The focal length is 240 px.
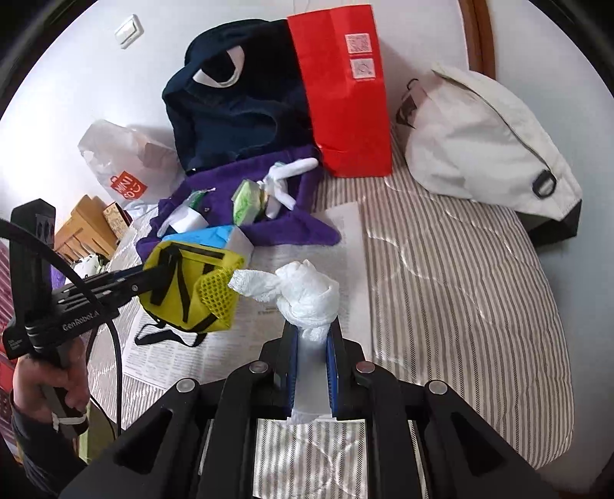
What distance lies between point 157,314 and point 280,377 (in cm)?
15.8

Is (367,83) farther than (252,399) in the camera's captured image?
Yes

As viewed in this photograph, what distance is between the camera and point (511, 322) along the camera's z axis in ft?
0.590

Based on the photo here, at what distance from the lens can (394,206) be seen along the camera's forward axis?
1.032ft

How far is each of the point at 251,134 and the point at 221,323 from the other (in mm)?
461

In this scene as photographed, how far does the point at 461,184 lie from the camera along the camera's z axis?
0.260 metres

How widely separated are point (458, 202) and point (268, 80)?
420 millimetres

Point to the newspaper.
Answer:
(307, 254)

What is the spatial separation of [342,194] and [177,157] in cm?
48.7

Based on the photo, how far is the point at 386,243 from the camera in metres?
0.284

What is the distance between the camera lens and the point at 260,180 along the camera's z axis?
0.437m

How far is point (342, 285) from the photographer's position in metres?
0.263

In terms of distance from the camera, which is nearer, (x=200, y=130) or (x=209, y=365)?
(x=209, y=365)

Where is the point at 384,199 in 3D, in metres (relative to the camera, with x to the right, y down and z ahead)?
(0.108, -0.093, 0.331)

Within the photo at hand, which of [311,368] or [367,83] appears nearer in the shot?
[311,368]

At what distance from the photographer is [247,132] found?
1.550ft

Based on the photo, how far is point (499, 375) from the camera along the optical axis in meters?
0.155

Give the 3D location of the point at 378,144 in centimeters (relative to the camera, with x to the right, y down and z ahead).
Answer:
(9.9, -17.5, 31.2)

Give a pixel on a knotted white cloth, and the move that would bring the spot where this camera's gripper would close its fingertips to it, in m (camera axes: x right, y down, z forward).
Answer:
(307, 291), offset (-0.003, -0.023, -0.025)
